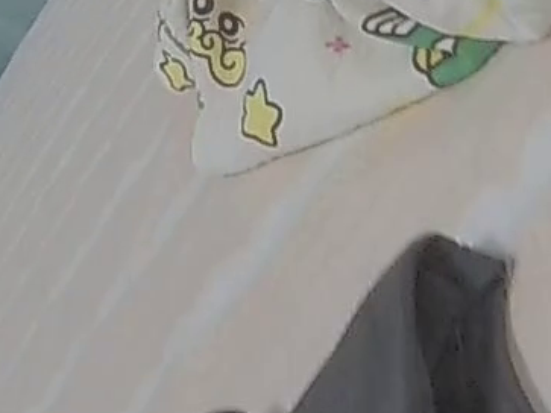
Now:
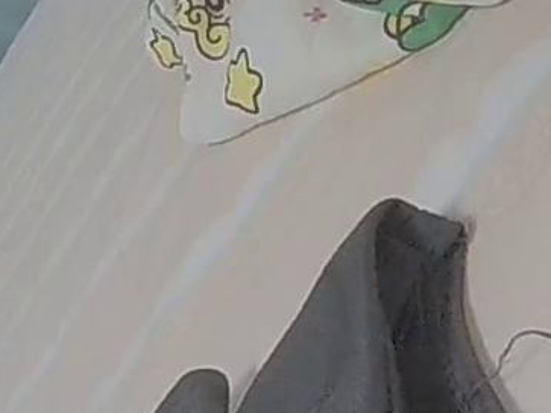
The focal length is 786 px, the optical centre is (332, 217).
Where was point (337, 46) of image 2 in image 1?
[362, 79]
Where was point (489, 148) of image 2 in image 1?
[534, 198]
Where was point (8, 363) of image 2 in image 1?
[15, 391]
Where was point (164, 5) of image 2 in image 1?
[176, 27]
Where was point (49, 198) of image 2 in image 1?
[56, 217]
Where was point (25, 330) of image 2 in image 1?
[32, 357]
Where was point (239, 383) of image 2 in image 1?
out of view
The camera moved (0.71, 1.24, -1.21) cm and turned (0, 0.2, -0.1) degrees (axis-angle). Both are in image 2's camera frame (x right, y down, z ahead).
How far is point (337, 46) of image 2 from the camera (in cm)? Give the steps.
In image 1: (362, 79)
Lens distortion: small
Corrected for the turn = (362, 79) rotated by (0, -0.2, 0.1) degrees = (359, 79)
Shift in y = 79 - 46 = 33 px
Pixels from centre = 79 - 217 = -138 px
Depth = (focal length × move down - pixels from centre × move ahead) / shift = (786 × 1.24 - (-138) × (-1.21)) / 33 = (974.64 - 166.98) / 33 = 807.66 / 33 = 24.5 cm
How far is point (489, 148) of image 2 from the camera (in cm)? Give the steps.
In image 1: (534, 198)
Lens distortion: small
Corrected for the turn = (534, 198) rotated by (0, -0.2, 0.1) degrees = (531, 198)
Shift in y = 198 - 148 = 50 px
Pixels from centre = 198 - 217 = -19 px
Depth = (focal length × move down - pixels from centre × move ahead) / shift = (786 × 1.24 - (-19) × (-1.21)) / 50 = (974.64 - 22.99) / 50 = 951.65 / 50 = 19.0 cm
